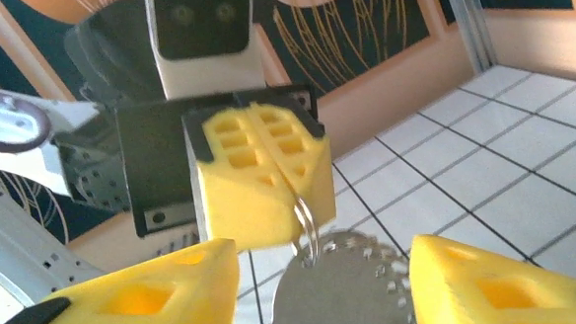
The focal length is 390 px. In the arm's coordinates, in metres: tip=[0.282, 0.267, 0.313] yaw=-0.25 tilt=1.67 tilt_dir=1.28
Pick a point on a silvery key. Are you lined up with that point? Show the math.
Silvery key: at (344, 302)
Spot straight below the gripper: below the picture
Offset right in the picture ≈ -0.005 m
Offset up in the picture ≈ 0.013 m
Picture right, in the arm's axes = (cos(yaw), sin(yaw)) = (cos(-0.25), sin(-0.25)) = (0.969, -0.247)
Picture up, in the arm's axes = (-sin(yaw), cos(yaw)) = (0.247, 0.969)
Move = offset right · picture right + offset up · picture up = -0.005 · (0.969, -0.247) + 0.013 · (0.247, 0.969) = (-0.002, 0.014) m
Target = tip + move = (0.282, 0.267) + (-0.002, 0.014) = (0.280, 0.281) m
Length of the move = √((-0.002)² + 0.014²) = 0.014 m
Lined up (within 0.02 m)? 0.014 < 0.02, so yes
